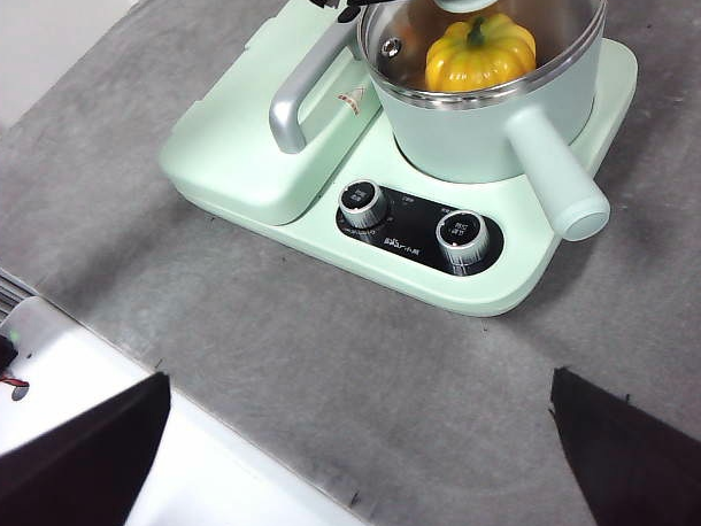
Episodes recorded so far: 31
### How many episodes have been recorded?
31 episodes

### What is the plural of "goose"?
The plural of "goose" is "geese".

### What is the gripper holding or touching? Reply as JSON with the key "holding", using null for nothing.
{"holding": null}

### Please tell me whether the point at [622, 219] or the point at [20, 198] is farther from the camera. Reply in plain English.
Farther: the point at [20, 198]

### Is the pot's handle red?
No, it's pale green.

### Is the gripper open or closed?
The gripper is open.

